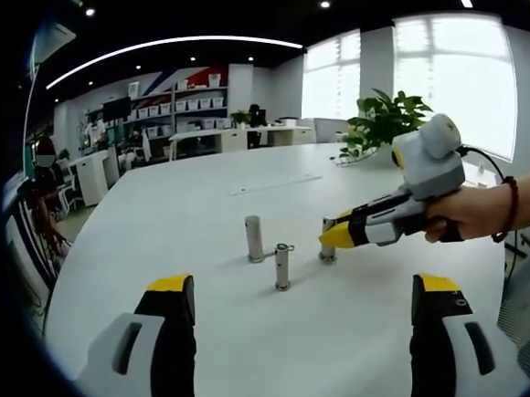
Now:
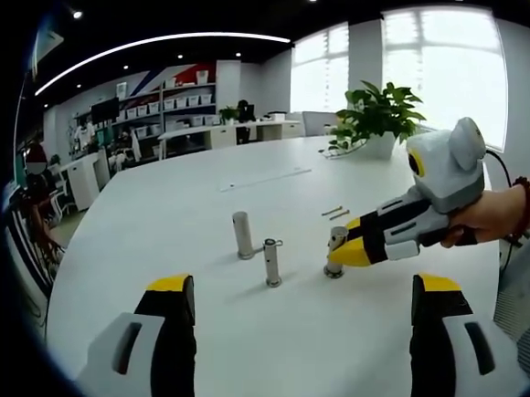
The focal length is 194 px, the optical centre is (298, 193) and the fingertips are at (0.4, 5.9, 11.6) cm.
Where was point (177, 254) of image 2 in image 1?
[185, 255]
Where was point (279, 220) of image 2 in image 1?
[289, 225]
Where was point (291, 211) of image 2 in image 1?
[302, 216]
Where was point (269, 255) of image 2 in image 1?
[280, 260]
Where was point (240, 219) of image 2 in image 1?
[253, 223]
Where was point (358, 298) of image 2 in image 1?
[363, 301]
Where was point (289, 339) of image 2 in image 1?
[295, 341]
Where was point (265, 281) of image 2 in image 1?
[274, 285]
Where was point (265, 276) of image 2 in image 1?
[274, 280]
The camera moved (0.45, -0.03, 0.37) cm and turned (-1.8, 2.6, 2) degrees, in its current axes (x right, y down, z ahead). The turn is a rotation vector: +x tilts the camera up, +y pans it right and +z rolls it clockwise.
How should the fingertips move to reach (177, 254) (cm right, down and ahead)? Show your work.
In image 1: (185, 255)
Lens distortion: too large to triangulate
Depth by eye ≈ 24.3 cm
Right of the camera ≈ -18.4 cm
Down from the camera ≈ 9.3 cm
From the fingertips = (right, down, depth) - fingertips = (-18.4, 9.3, 24.3) - (0.4, 5.9, 11.6) = (-18.8, 3.4, 12.7) cm
Between the fingers? no
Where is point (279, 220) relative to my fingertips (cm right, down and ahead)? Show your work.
In image 1: (289, 225)
Lens distortion: small
Corrected for the turn = (289, 225) rotated by (1.8, -2.6, -2) degrees = (281, 219)
Disparity in x = 281 - 279 = 2 px, too small to triangulate
Depth by eye ≈ 34.4 cm
Right of the camera = (x - centre x) * depth / focal length = (279 - 298) * 34.4 / 194 = -3.4 cm
Down from the camera = (y - centre y) * depth / focal length = (220 - 193) * 34.4 / 194 = 4.8 cm
From the fingertips = (right, down, depth) - fingertips = (-3.4, 4.8, 34.4) - (0.4, 5.9, 11.6) = (-3.8, -1.1, 22.8) cm
Between the fingers? no
